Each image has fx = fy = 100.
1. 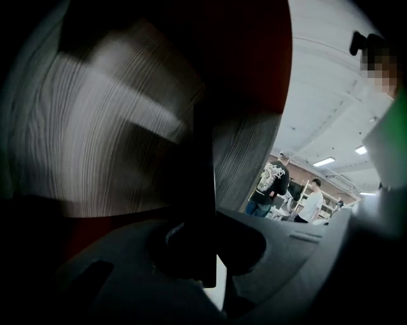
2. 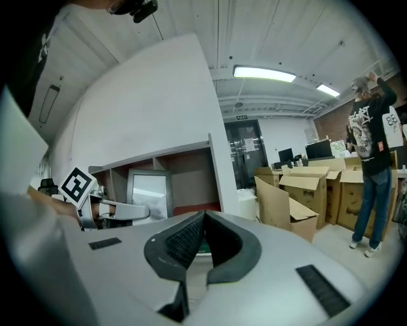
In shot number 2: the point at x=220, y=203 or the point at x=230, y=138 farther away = point at x=230, y=138
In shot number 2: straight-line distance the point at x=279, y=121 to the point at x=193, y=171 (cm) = 408.5
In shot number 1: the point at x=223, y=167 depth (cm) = 16.3
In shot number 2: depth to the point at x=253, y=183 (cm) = 303.2
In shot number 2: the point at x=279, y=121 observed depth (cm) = 293.7
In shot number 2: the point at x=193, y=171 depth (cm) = 50.4
